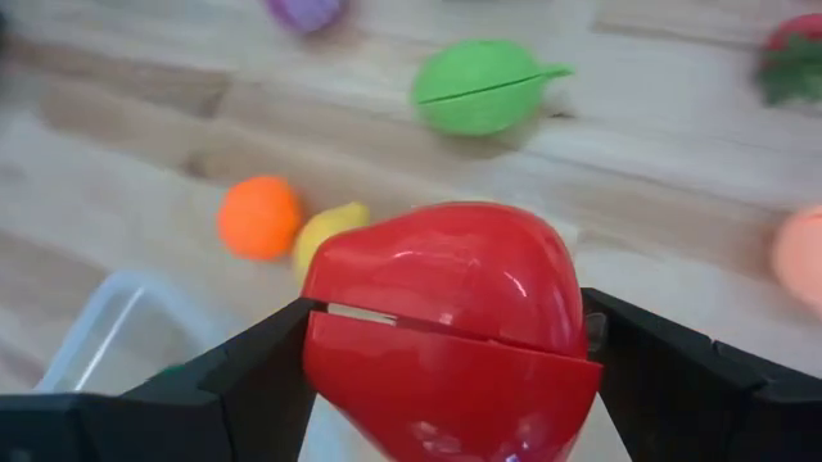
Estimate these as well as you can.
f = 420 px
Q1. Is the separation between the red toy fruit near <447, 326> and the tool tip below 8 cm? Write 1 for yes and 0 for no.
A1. 1

